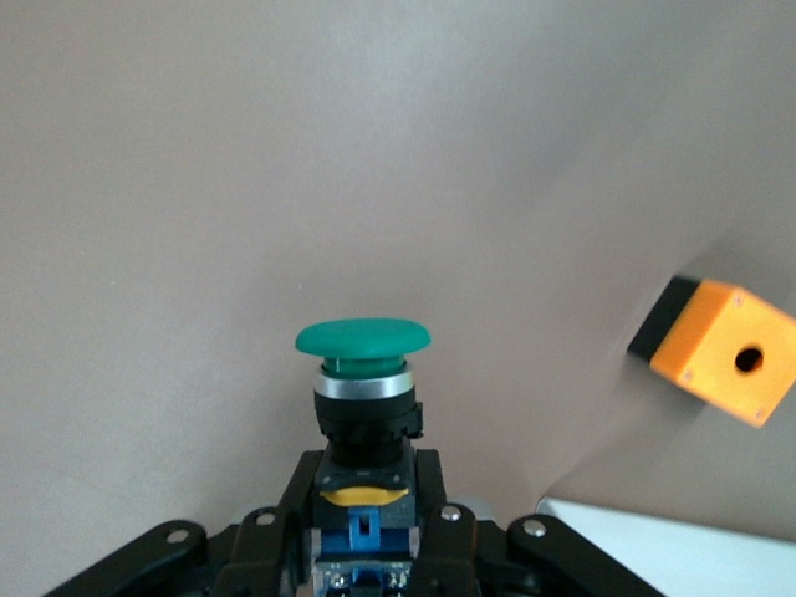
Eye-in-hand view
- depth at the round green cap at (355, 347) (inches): 5.0
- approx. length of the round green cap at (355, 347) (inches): 1.3
